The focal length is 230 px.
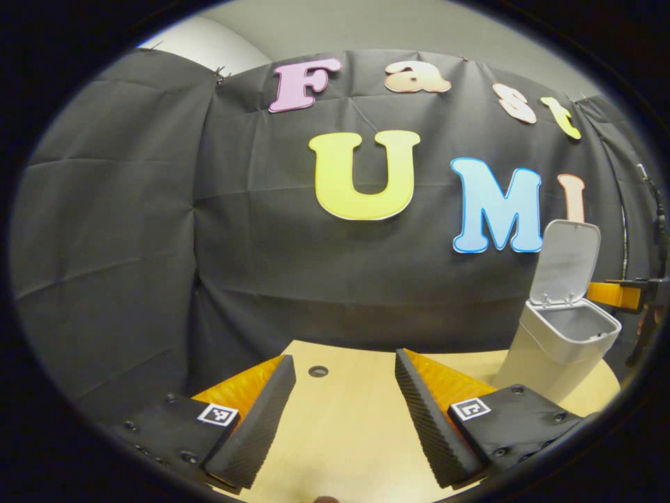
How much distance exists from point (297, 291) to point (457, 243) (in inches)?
22.17

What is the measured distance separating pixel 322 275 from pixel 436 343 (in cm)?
49.9

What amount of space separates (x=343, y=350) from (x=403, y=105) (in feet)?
3.388

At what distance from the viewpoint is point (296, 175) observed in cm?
71.7

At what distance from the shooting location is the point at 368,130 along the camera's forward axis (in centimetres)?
66.1

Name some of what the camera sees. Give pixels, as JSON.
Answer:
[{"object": "bin", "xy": [561, 349]}]

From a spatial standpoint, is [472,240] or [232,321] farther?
[232,321]

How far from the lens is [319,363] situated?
644 mm

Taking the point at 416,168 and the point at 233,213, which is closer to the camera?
the point at 416,168

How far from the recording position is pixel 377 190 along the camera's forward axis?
2.242 ft

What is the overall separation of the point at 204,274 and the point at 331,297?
557 millimetres

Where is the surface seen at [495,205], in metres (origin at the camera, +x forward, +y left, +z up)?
(0.586, -0.528, 0.175)

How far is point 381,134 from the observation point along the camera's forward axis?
648 mm

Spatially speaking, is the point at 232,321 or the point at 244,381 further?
the point at 232,321

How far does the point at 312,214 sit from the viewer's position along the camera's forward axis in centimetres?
71.9

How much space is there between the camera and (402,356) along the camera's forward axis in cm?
13.1

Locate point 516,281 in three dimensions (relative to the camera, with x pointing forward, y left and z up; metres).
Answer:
(0.600, -0.654, -0.119)

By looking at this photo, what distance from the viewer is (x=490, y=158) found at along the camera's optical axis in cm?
57.6
